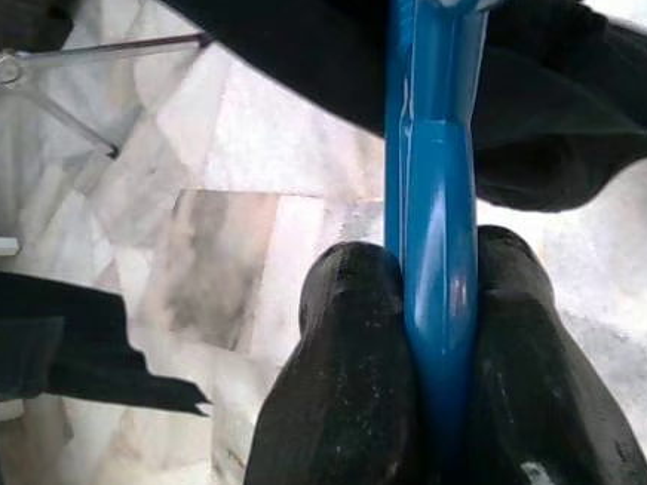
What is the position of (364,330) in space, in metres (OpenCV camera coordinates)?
(0.005, 0.010, 0.067)

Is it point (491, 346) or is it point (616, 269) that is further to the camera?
point (616, 269)

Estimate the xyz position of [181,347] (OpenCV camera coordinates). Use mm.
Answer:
(-278, 207, 1217)

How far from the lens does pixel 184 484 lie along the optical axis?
121.3cm

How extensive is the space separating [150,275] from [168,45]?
1.532 feet

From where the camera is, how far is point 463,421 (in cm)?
6.4

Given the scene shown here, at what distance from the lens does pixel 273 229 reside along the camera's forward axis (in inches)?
41.20

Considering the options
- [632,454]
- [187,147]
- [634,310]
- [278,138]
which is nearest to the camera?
[632,454]

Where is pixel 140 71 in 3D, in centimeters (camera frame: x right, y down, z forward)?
(-39.3, -36.9, 132.1)

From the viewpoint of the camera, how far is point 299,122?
1.009 m

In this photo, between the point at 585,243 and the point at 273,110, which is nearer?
the point at 585,243

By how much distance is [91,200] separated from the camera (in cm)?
145.1

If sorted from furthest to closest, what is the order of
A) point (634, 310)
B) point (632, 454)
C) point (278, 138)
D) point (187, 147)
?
point (187, 147) → point (278, 138) → point (634, 310) → point (632, 454)

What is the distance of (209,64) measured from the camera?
1162 millimetres

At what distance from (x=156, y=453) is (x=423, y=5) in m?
1.334

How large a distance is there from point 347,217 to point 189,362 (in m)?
0.483

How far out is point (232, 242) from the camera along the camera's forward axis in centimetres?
112.0

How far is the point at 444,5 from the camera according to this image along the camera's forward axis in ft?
0.242

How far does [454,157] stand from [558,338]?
0.091 feet

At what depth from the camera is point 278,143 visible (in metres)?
1.040

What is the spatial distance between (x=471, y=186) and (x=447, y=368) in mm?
26

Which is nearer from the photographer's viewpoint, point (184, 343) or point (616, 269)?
point (616, 269)
